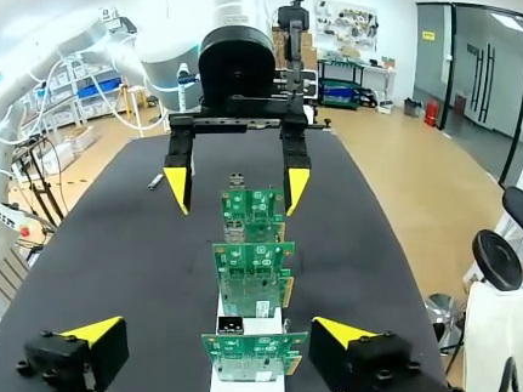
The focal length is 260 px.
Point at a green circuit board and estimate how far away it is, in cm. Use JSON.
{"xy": [242, 358], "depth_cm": 16.8}
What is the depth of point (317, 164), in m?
0.57
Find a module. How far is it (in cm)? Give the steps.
Location: (256, 285)
Opposite edges: (219, 280), (293, 280)
Apparent size = 293 - 219 = 74 px
True size ≈ 6.8 cm
Depth = focal length * true size / apparent size = 260 * 6.8 / 74 = 23.9 cm
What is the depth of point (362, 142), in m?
2.33
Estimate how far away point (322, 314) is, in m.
0.30
